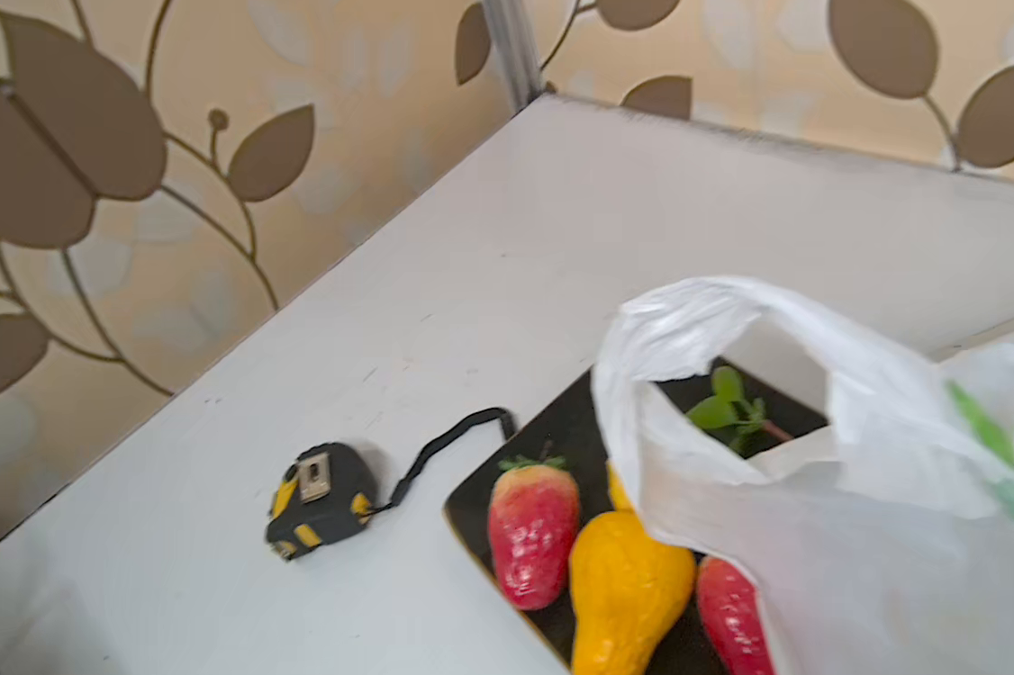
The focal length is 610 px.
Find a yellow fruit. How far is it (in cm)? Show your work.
Pixel: (633, 578)
Edges: (571, 582), (662, 637)
Span in the image = √((662 - 571)² + (637 - 582)²) = 106 px
Physical span ≈ 4.9 cm
Distance from the camera = focal length × physical span / span in the image = 610 × 4.9 / 106 = 28.2 cm
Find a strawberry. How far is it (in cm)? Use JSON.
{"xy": [531, 514], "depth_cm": 32.7}
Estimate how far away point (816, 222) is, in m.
0.512
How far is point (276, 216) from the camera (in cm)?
61.6
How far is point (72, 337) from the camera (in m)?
0.514
